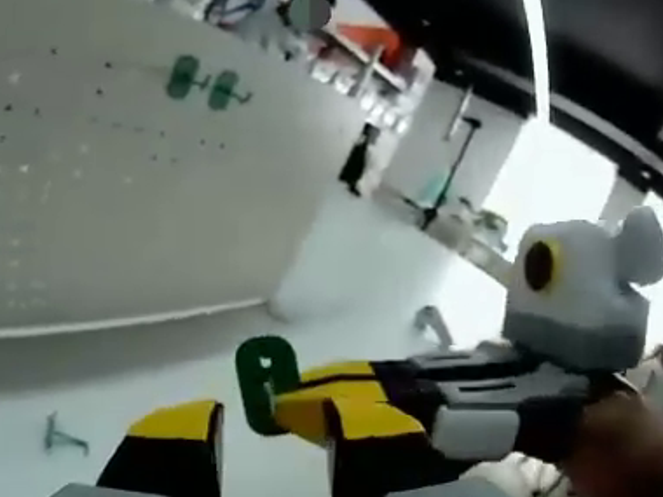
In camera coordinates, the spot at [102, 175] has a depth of 0.292 metres.
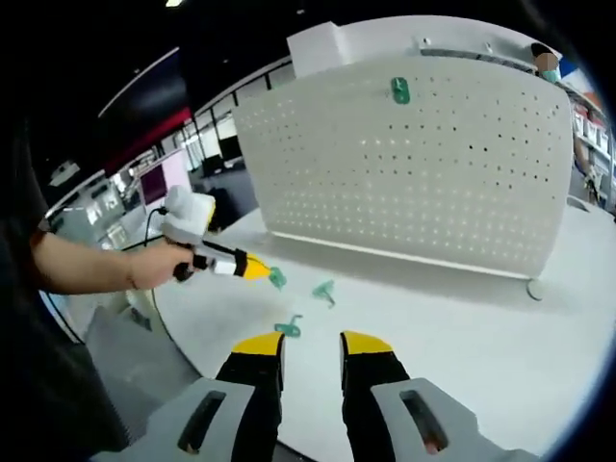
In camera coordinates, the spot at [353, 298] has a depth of 0.333 metres.
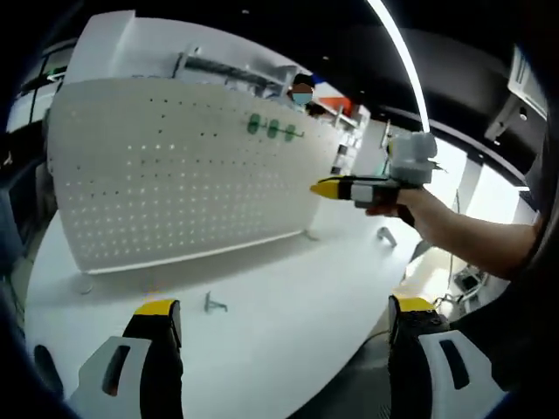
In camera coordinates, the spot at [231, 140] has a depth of 0.329 metres.
